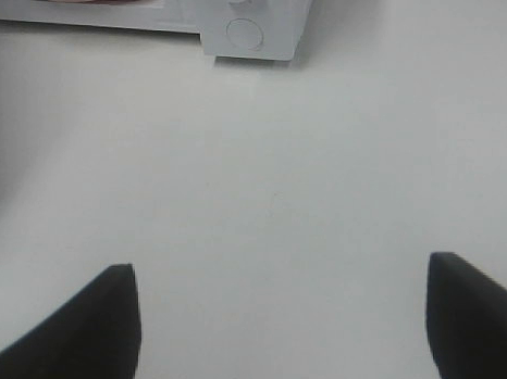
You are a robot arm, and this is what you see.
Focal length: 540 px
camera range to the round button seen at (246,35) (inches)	20.2
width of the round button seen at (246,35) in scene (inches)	1.4
